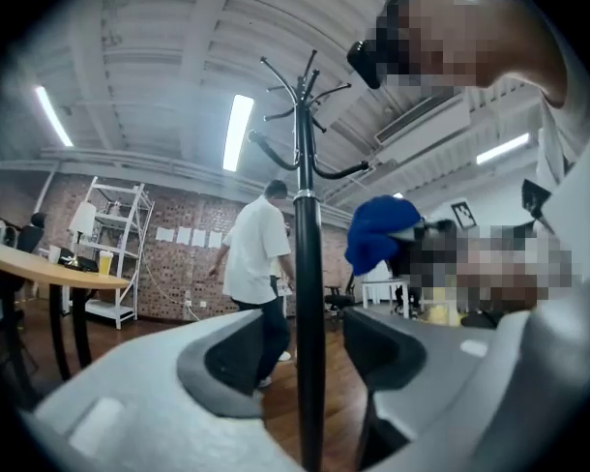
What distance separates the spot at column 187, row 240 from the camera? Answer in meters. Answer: 2.07
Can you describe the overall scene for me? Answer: This is an indoor room with a brick wall, a wooden floor and bright ceiling lights. A black coat rack stands between the gripper's jaws, and a person in a white top is walking behind it. There are tables, a white shelving unit and other people around the room.
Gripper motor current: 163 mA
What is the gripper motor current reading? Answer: 163 mA
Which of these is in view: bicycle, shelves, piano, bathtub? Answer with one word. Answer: Shelves
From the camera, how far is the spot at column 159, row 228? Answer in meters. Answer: 1.86
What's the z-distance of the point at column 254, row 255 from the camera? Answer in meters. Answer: 0.79
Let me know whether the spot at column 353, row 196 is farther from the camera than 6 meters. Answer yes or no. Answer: no
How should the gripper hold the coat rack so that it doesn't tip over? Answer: Grip the upright post firmly and keep it vertical while moving it slowly.
